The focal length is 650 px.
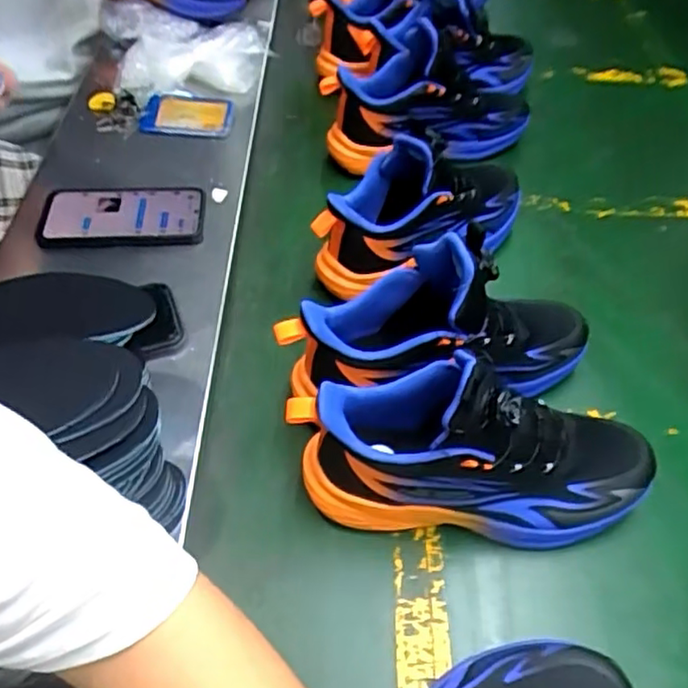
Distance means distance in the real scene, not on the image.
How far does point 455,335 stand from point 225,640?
295 mm

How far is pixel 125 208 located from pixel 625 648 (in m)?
0.626

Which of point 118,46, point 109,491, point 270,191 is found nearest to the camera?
point 109,491

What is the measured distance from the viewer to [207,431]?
55.9 centimetres

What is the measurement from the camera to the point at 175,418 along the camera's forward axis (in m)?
0.540

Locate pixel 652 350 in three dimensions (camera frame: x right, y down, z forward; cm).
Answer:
(30.8, 0.7, 64.7)

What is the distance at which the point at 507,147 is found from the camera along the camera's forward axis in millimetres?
824

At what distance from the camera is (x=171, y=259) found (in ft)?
2.206

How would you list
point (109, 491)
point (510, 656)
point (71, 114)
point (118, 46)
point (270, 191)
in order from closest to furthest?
point (109, 491), point (510, 656), point (270, 191), point (71, 114), point (118, 46)

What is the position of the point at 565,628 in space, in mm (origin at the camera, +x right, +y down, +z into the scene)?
(161, 207, 470)

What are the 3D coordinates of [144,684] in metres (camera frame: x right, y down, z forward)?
(-0.076, 0.130, 0.246)

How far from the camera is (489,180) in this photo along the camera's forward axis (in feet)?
2.364

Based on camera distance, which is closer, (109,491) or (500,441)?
(109,491)

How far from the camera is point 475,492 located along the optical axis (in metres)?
0.466

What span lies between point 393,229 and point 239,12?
0.600 m

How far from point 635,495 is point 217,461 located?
13.07 inches

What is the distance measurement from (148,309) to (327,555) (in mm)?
233

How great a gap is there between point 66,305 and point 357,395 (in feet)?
0.725

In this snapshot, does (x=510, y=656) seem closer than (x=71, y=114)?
Yes

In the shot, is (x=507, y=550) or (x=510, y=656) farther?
(x=507, y=550)

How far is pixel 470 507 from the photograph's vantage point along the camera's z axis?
1.562ft

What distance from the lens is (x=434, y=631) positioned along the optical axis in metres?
0.464

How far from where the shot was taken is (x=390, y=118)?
29.66 inches
